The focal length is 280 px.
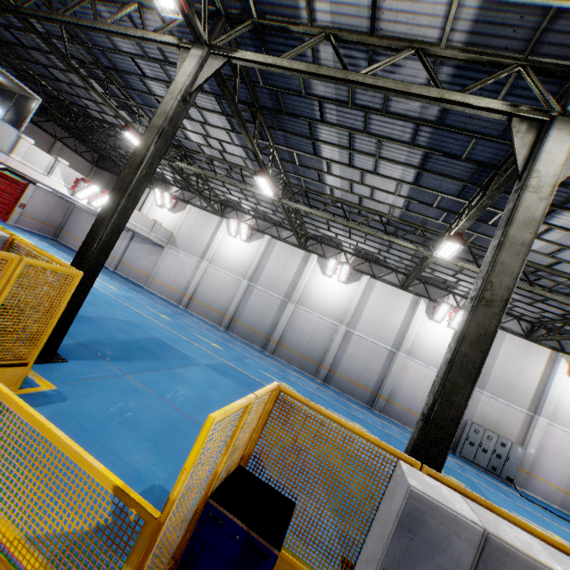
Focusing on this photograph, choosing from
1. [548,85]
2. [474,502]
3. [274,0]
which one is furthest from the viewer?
[274,0]

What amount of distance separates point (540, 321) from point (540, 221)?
1675cm

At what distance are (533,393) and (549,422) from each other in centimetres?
165

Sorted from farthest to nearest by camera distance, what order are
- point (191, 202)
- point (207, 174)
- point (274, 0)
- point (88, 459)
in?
point (191, 202) > point (207, 174) > point (274, 0) > point (88, 459)

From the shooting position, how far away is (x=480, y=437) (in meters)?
16.2

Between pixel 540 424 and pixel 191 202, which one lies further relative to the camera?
pixel 191 202

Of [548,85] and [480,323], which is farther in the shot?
[548,85]

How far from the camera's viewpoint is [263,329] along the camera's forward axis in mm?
20875

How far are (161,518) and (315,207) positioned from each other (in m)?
15.1

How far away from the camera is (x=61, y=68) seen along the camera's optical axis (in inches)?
546

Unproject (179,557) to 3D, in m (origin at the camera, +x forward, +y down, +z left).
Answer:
(2.83, 2.71, 1.05)

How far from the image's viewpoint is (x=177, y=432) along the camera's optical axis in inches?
232

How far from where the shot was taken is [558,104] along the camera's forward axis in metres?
5.45

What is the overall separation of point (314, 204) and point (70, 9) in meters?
11.3

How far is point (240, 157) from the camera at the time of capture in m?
14.1

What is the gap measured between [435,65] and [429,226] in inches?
289

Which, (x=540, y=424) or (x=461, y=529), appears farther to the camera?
(x=540, y=424)

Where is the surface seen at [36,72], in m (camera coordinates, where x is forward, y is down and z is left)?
(15.75, -11.74, 13.76)

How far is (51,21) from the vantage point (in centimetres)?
859

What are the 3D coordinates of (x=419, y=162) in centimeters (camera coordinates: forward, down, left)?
(888, -382, -418)

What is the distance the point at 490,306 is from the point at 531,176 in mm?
2249

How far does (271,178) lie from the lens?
12.4 m

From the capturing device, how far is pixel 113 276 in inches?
866
